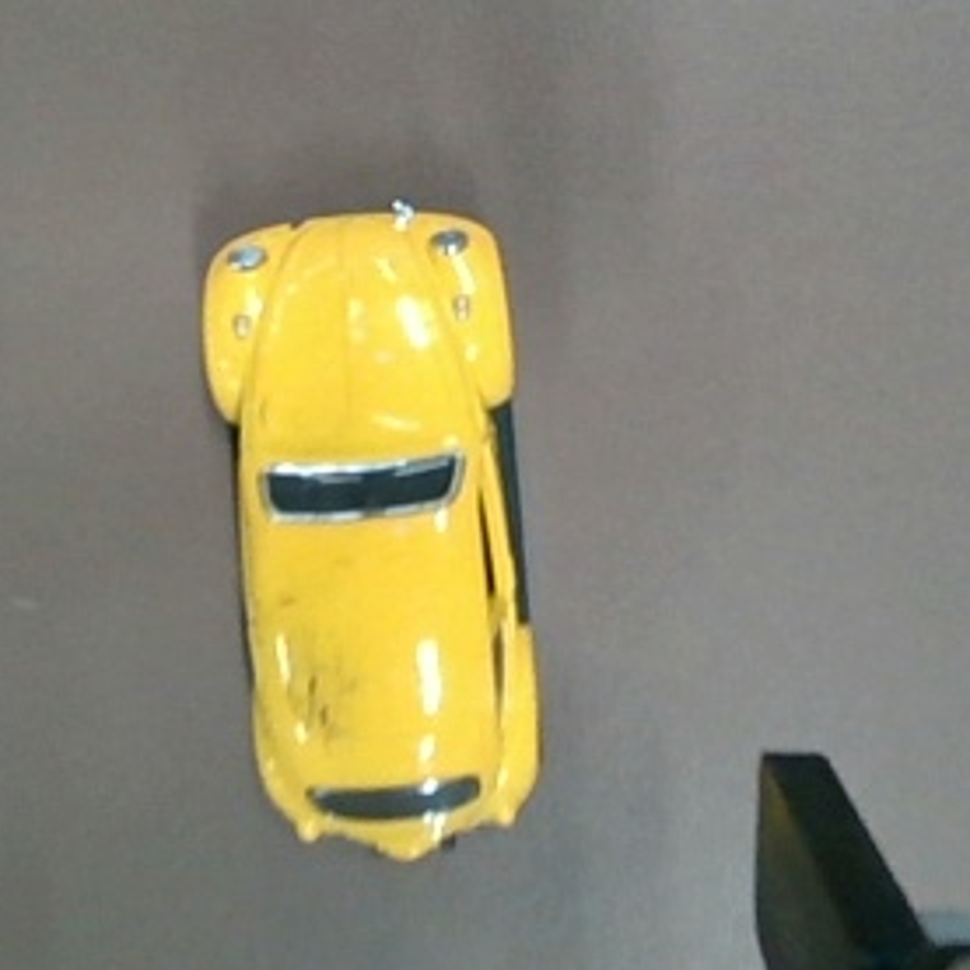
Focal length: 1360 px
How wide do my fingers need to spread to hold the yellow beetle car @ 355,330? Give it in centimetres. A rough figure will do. 4
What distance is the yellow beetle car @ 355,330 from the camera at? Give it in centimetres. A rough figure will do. 20
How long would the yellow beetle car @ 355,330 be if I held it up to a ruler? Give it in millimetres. 102
